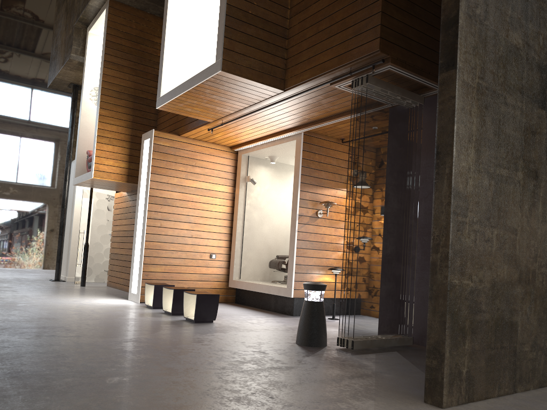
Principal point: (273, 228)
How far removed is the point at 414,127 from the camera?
560 cm

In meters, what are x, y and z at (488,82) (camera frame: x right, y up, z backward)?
(1.60, 1.09, -3.52)

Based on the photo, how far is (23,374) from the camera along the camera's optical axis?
10.9ft

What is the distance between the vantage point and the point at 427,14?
17.0ft

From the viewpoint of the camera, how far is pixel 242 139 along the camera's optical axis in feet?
28.3

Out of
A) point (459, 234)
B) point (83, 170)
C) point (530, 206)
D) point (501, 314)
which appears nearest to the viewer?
point (459, 234)

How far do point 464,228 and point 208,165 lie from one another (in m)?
6.40

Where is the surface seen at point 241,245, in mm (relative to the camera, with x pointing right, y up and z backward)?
(-630, -325, -9223)

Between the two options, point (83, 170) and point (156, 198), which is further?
point (83, 170)

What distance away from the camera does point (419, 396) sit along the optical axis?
3406 mm

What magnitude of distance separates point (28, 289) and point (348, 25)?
26.0 feet

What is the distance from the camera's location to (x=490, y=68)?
3538mm

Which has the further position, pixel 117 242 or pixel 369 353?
pixel 117 242

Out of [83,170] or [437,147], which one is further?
[83,170]

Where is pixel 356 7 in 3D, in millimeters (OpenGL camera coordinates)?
(885, 2371, -5076)

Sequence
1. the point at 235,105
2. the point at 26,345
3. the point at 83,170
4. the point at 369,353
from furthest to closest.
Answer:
the point at 83,170, the point at 235,105, the point at 369,353, the point at 26,345

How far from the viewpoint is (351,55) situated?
16.6ft

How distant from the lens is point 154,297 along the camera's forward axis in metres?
7.49

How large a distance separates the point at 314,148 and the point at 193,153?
2392mm

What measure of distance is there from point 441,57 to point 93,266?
10.5 metres

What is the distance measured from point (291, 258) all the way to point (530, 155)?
14.2ft

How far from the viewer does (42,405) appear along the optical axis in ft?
8.86

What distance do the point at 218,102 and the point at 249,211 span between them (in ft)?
10.1
